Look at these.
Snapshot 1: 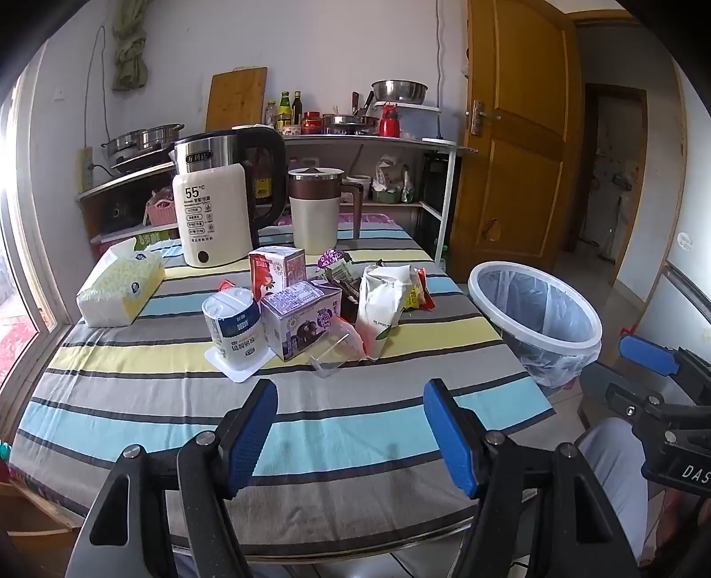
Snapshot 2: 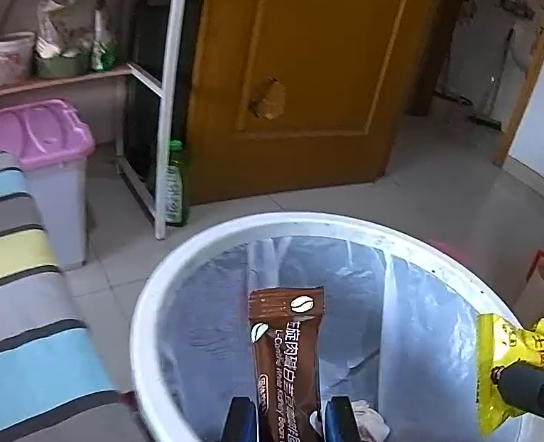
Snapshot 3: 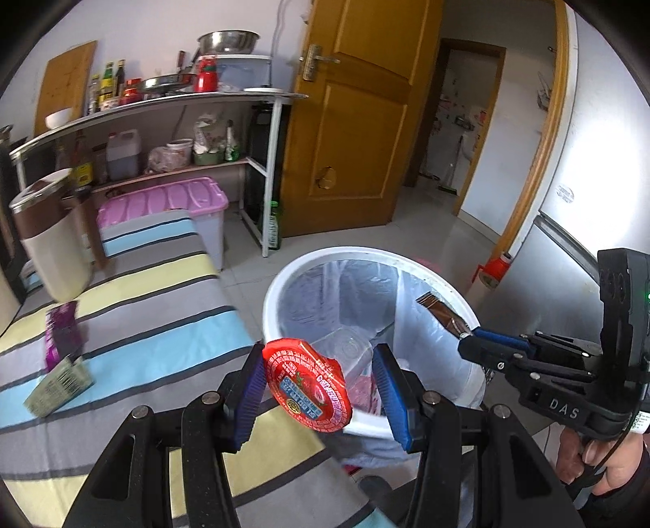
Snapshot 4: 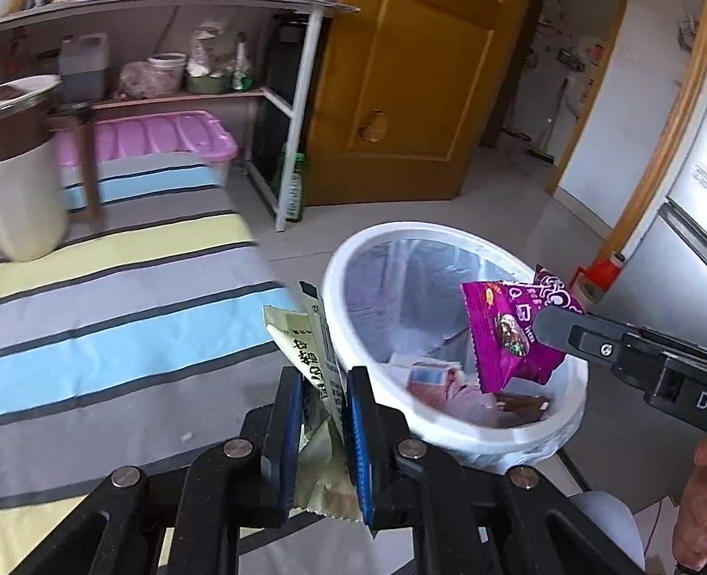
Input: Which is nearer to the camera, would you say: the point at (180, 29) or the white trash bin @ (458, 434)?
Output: white trash bin @ (458, 434)
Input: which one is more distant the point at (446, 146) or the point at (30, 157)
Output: point at (446, 146)
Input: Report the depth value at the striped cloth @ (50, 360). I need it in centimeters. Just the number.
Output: 16.7
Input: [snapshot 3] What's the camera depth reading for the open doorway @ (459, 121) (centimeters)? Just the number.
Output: 249.0
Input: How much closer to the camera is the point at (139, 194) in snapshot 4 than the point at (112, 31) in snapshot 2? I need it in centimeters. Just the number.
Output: 76.0
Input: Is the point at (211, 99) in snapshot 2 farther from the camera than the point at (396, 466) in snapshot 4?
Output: yep
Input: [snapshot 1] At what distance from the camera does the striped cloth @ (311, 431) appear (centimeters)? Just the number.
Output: 18.7
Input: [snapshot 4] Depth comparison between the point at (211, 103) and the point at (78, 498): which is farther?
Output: point at (211, 103)
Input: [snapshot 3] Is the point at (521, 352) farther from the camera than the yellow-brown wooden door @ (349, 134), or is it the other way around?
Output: yellow-brown wooden door @ (349, 134)
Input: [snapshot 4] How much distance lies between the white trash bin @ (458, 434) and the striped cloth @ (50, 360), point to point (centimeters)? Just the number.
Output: 25.5
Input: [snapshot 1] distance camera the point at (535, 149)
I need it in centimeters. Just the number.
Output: 99.2
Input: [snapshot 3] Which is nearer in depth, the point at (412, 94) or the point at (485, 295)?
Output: point at (485, 295)
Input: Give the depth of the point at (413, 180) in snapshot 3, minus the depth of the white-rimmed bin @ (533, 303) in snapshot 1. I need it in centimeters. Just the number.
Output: 221.9
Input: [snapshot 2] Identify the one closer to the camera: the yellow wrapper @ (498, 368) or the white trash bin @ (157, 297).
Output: yellow wrapper
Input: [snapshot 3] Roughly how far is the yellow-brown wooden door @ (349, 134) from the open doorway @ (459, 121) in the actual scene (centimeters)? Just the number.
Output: 269.2
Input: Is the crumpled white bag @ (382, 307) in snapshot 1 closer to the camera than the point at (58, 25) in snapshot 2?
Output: yep
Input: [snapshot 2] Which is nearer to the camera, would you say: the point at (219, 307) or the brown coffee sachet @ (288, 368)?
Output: brown coffee sachet @ (288, 368)
